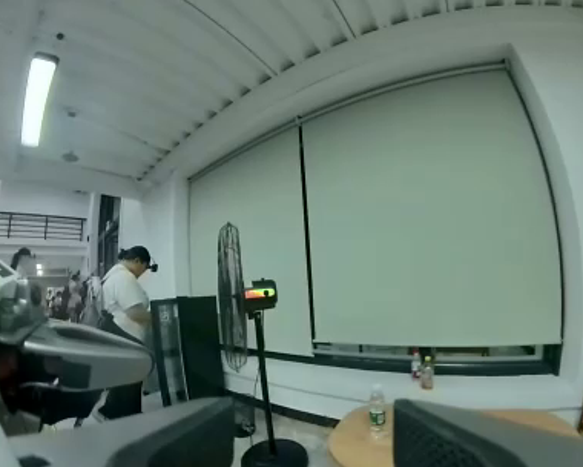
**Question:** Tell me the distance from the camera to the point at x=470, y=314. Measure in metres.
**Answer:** Around 1.15 m.

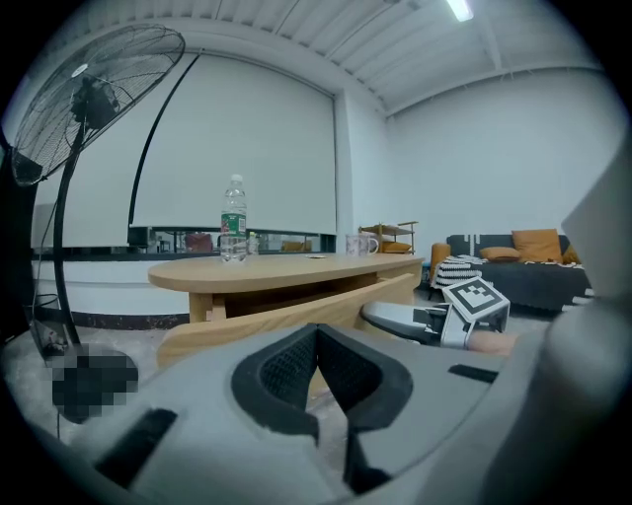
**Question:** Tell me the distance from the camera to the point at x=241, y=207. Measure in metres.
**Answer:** Around 0.34 m.

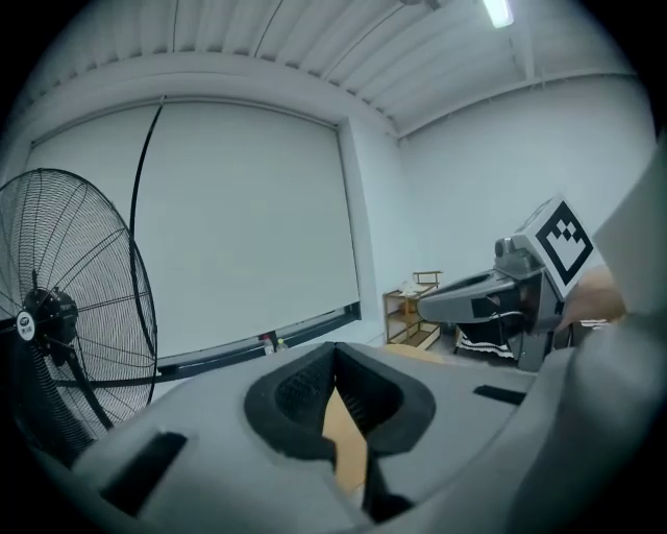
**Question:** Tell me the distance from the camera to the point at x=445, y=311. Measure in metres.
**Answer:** Around 0.12 m.

